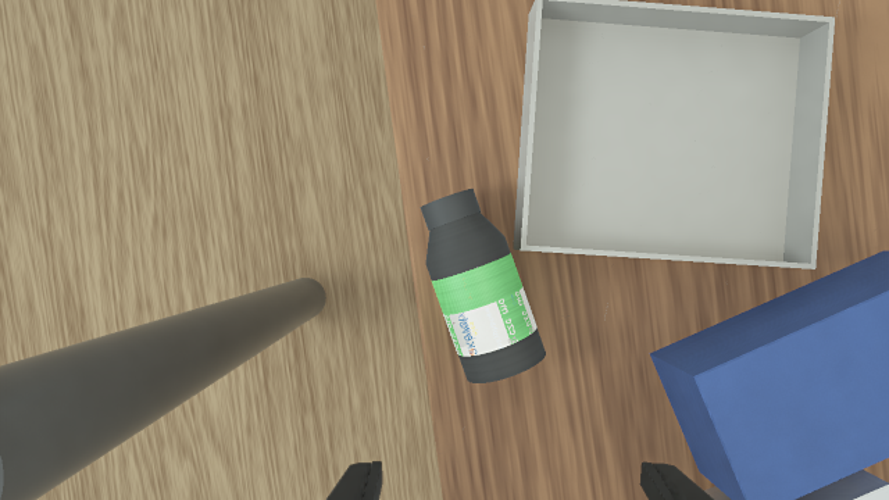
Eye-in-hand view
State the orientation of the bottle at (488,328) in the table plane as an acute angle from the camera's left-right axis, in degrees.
70
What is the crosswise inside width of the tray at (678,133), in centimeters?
13
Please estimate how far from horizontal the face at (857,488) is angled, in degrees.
90
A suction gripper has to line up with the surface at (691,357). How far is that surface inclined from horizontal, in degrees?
90
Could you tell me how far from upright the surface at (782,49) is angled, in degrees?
90
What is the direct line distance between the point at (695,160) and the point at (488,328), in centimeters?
16
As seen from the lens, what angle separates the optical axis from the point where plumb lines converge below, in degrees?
2
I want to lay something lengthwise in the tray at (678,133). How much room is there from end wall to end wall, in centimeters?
16
